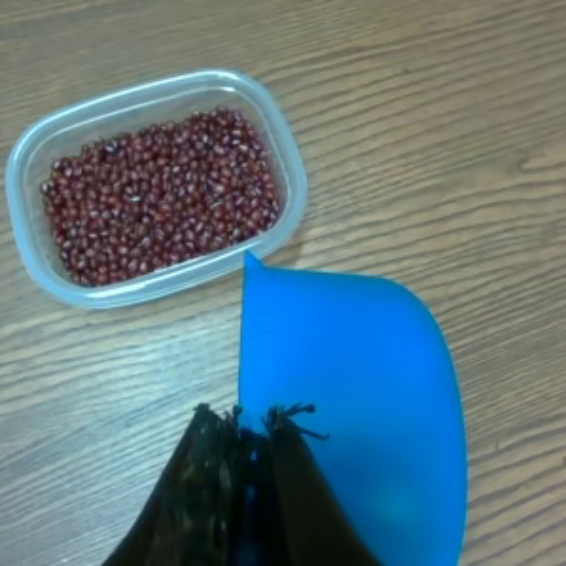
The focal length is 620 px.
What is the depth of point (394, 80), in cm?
44.7
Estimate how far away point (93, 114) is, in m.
0.354
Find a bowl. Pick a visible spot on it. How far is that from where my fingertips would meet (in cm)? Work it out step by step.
Where the fingertips would meet: pixel (258, 447), depth ≈ 9.5 cm
Bowl: pixel (161, 101), depth ≈ 36.5 cm
Forward = object depth - fingertip depth = 36.5 - 9.5 = 27.0 cm
Right of the fingertips ≈ -5.8 cm
Down from the fingertips ≈ -10.7 cm
Total distance = sqrt(forward^2 + right^2 + down^2) = sqrt(27.0^2 + (-5.8)^2 + (-10.7)^2) = 29.6 cm
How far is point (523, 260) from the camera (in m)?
0.413
